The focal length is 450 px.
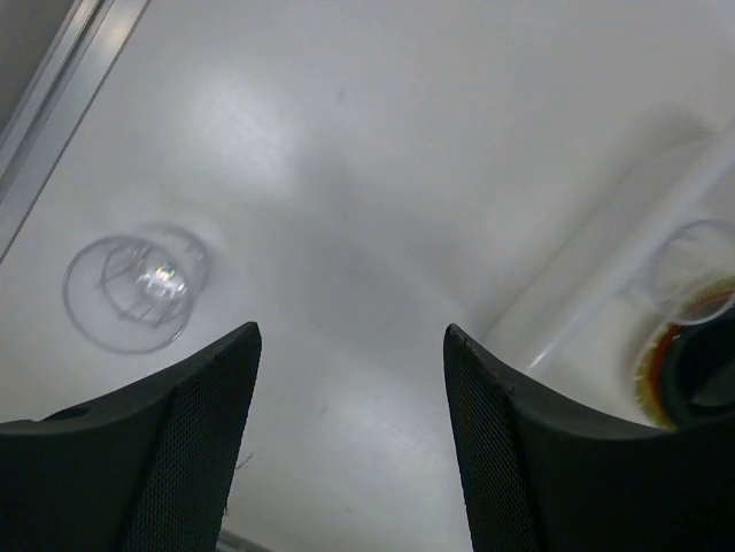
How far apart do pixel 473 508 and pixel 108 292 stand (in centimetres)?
37.6

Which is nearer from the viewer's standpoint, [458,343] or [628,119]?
[458,343]

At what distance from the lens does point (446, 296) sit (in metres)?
0.421

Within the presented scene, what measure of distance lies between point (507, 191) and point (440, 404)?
214 millimetres

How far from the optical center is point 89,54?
34.2 cm

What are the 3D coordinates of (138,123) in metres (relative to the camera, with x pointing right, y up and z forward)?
(-0.182, 0.125, 0.356)

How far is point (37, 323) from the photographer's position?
386 millimetres

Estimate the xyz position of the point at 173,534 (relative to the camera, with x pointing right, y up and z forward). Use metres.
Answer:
(-0.037, -0.048, 0.085)

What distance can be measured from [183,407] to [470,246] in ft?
1.158

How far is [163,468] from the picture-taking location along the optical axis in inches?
3.16

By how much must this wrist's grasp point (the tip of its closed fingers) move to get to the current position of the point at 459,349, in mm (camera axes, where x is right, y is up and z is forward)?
(31, -2, -28)

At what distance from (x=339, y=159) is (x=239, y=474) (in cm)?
31.7

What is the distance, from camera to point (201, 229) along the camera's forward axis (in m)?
0.382

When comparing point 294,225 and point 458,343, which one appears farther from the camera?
point 294,225

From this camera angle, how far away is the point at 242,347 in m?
0.128

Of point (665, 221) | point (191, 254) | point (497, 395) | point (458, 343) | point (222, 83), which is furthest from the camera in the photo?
point (191, 254)

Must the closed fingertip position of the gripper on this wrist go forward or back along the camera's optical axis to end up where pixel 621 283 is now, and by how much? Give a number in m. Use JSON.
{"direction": "forward", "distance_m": 0.152}

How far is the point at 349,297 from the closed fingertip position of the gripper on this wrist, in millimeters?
262

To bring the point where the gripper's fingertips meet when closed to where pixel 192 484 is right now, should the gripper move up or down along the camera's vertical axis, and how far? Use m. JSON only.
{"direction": "down", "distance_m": 0.026}

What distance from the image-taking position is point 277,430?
43.6 centimetres

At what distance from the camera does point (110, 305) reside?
38.9 centimetres

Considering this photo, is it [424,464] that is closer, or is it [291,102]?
[291,102]

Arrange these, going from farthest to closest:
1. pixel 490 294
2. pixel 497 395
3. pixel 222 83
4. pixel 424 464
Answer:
pixel 424 464 → pixel 490 294 → pixel 222 83 → pixel 497 395

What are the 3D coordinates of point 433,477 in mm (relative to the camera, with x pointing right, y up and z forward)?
(69, -206, 470)

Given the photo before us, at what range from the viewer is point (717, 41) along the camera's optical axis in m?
0.393

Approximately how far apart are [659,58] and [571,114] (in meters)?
0.091

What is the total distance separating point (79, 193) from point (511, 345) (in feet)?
1.214
